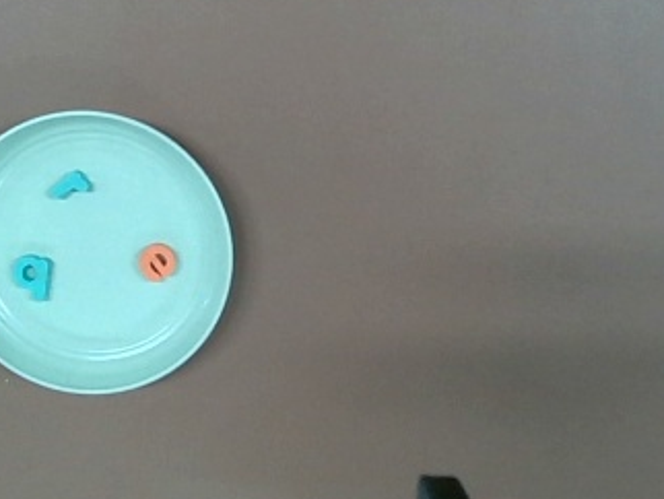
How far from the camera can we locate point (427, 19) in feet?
1.776

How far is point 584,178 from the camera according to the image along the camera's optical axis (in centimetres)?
58.0

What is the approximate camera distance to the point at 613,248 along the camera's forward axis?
1.951ft

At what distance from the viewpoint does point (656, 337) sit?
61.5 cm

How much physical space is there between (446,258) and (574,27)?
18.0 cm

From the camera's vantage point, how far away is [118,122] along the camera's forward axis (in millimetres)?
520

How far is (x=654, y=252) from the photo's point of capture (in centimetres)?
59.9

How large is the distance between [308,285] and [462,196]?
0.126 m

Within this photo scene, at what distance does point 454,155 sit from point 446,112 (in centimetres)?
3.1

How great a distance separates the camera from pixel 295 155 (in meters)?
0.555

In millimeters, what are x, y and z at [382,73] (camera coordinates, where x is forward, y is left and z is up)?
(547, -33, 121)

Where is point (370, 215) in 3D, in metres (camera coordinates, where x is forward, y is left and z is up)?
(0.571, -0.025, 0.025)

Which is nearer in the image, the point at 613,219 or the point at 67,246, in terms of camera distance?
the point at 67,246

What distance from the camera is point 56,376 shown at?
0.555 m

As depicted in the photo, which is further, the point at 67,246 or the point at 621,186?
the point at 621,186

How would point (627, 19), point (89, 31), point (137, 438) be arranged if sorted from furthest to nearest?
point (137, 438) → point (627, 19) → point (89, 31)

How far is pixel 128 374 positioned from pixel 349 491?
193 mm

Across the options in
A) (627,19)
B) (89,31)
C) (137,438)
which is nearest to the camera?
(89,31)

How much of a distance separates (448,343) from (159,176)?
0.793 feet

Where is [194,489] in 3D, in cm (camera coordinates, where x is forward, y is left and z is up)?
(60.9, 10.5, -18.2)

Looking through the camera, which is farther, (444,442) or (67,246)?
(444,442)

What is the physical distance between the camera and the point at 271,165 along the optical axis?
1.819ft

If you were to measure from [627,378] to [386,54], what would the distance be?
299 millimetres
